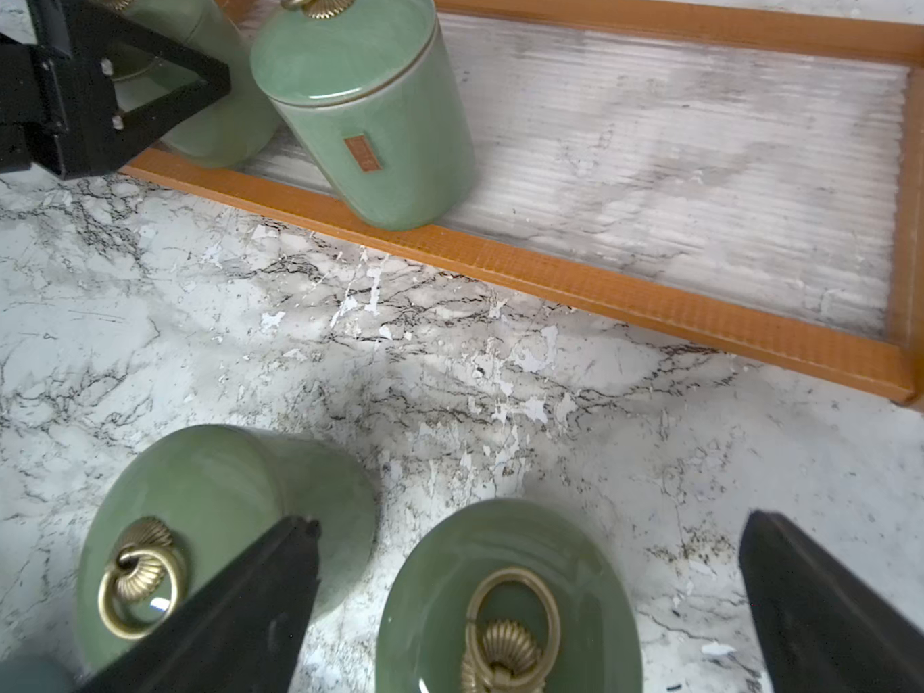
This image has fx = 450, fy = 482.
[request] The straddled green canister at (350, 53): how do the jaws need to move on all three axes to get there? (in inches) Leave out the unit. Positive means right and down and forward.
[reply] [-2.7, -3.3, 5.0]
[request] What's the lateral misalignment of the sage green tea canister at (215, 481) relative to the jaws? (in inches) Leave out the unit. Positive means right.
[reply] -4.1
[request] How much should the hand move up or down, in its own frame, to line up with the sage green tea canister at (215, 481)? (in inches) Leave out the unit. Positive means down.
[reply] 1.3
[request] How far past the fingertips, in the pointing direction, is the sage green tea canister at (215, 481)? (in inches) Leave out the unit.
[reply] 1.7
